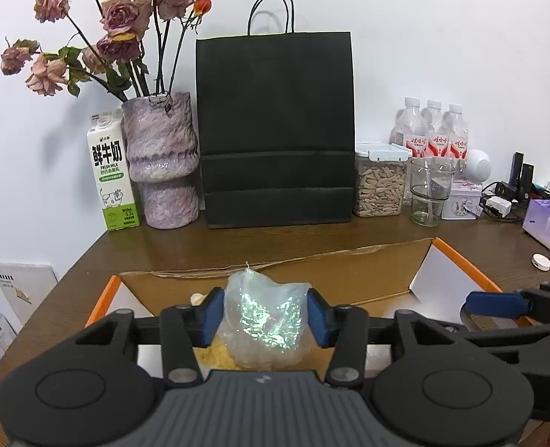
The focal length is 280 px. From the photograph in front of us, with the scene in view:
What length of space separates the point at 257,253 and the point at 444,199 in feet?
1.135

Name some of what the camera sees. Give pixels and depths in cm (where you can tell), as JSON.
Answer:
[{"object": "glass", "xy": [430, 192]}, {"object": "open cardboard box", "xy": [463, 264], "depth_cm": 21.9}, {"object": "clear plastic bag", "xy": [267, 323]}, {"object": "seed jar", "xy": [380, 182], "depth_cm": 46.3}, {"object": "milk carton", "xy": [114, 175], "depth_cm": 45.0}, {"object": "black paper bag", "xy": [276, 134], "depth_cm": 42.5}]

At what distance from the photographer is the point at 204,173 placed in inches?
17.46

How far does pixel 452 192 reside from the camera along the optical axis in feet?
1.482

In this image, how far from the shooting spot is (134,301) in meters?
0.229

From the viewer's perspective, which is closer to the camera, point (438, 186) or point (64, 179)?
point (438, 186)

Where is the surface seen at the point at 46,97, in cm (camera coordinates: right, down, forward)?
(-55.6, -31.5, 44.9)

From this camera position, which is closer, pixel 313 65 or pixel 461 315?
pixel 461 315

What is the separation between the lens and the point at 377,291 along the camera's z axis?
28.1 cm

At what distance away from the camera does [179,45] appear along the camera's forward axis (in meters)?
0.414

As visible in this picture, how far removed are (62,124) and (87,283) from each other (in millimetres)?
430

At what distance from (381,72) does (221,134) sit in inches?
13.95

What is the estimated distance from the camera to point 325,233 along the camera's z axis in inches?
17.73

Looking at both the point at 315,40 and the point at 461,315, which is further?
the point at 315,40

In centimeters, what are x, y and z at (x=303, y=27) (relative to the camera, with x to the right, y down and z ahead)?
(6.0, -38.2, 43.9)

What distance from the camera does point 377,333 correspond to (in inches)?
3.76

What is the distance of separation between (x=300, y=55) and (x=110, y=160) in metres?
0.380

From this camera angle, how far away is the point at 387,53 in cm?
45.9
